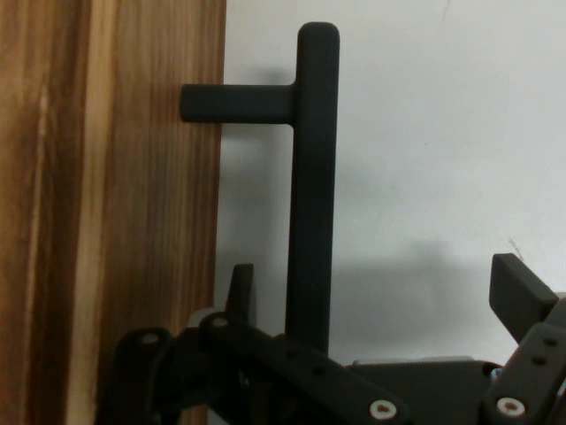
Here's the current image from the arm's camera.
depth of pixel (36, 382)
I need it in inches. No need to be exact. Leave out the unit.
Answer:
5
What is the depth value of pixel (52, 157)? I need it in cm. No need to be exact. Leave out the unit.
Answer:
12
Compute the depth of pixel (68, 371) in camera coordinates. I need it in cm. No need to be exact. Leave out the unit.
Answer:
13
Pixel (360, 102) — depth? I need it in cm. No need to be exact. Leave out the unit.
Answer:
24
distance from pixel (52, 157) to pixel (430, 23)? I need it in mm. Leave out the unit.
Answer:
182
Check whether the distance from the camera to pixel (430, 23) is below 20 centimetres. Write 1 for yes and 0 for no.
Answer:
0
